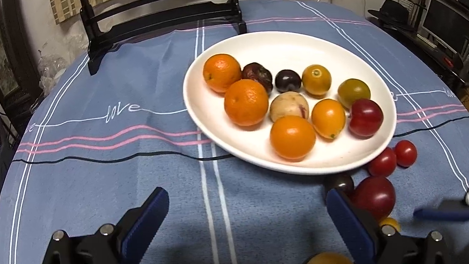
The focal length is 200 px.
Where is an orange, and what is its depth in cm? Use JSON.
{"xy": [246, 99], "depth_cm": 17.7}
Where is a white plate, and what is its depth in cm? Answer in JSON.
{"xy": [278, 51], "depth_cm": 29.0}
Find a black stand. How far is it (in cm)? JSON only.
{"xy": [100, 41], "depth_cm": 33.5}
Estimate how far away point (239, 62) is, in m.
0.274
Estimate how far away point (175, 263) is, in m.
0.120
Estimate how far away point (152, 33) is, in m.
0.400
